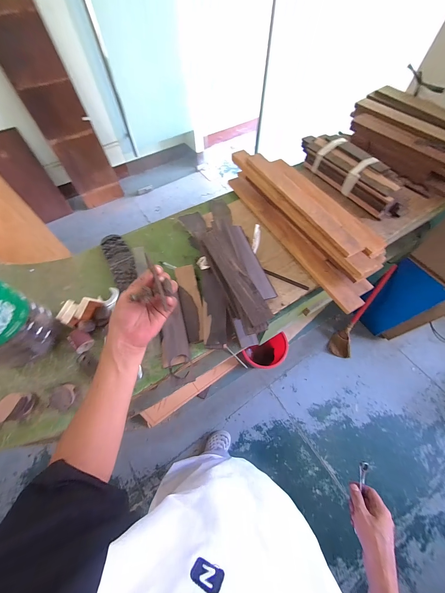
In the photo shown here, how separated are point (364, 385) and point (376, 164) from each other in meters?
1.319

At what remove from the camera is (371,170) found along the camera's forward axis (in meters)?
0.701

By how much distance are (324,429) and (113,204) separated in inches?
107.00

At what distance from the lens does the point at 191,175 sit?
2.566 metres

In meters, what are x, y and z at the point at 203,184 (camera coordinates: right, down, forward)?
(-0.230, -1.337, 2.621)

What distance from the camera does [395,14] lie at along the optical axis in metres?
0.793

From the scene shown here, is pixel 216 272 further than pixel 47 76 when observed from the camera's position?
No

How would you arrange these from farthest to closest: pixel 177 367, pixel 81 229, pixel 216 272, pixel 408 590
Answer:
pixel 81 229 → pixel 408 590 → pixel 216 272 → pixel 177 367

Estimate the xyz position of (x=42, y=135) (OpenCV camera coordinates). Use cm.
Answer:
(-150.3, -134.8, 184.6)

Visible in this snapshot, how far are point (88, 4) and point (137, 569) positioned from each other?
92.92 inches

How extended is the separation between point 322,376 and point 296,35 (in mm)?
1873

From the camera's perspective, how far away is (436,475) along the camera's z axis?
1.230 meters

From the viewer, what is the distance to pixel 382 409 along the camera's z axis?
54.17 inches

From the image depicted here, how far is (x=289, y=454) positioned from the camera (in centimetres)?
127.3

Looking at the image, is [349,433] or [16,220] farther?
[349,433]

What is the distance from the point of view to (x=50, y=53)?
1.600 m

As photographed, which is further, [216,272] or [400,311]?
[400,311]

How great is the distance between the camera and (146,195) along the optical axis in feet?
7.830

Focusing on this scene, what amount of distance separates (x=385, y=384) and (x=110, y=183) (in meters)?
2.930

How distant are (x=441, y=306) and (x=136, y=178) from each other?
106.72 inches

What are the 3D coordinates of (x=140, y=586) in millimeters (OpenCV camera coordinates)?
(-61, 217, 164)

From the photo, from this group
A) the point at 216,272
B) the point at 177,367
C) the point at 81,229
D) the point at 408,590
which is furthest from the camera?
the point at 81,229

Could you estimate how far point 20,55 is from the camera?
1.528 m
